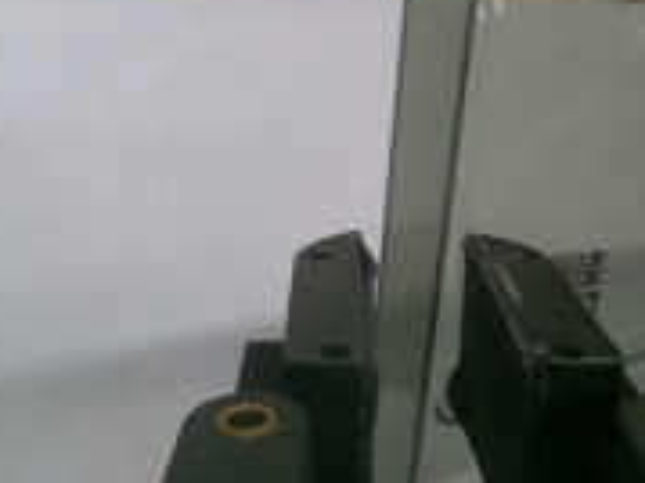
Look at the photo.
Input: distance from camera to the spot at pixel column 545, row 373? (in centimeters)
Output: 7.7
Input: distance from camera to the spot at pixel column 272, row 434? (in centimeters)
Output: 7.1
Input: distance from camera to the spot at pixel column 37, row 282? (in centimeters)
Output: 16.0
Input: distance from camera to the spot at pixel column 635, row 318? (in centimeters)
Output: 17.6
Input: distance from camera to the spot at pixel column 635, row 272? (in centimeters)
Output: 17.0
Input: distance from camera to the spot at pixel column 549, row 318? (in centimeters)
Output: 8.5
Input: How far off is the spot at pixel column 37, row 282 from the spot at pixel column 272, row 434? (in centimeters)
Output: 10.4
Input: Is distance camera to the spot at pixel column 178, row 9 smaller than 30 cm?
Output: yes
